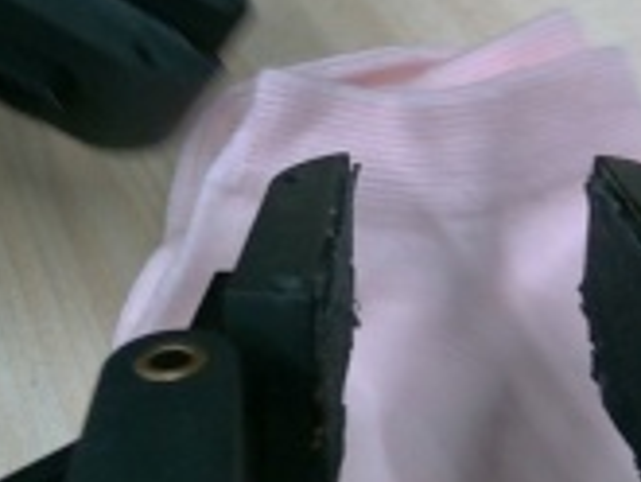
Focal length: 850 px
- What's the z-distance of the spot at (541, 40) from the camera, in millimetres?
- Around 155 millimetres.
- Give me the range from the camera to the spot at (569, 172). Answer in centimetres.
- Around 13.8 centimetres.
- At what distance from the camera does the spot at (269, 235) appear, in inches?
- 3.3 inches, roughly.
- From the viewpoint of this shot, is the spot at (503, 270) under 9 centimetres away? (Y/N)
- N.
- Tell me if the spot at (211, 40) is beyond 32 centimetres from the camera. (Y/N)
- N.
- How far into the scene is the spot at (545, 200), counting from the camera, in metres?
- About 0.137 metres from the camera.
